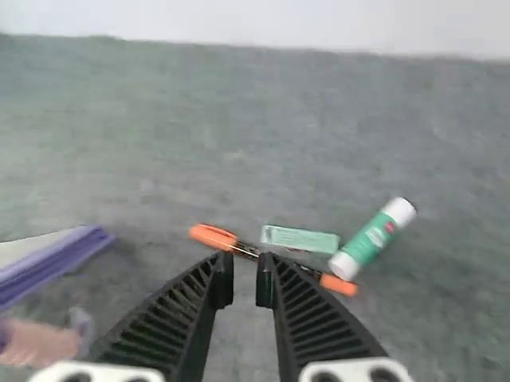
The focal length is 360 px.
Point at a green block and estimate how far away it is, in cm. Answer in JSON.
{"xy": [300, 237], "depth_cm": 29.4}
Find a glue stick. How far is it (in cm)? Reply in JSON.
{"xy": [371, 239], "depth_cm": 28.3}
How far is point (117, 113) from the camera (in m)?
0.396
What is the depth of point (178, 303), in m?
0.100
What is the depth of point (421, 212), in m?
0.311
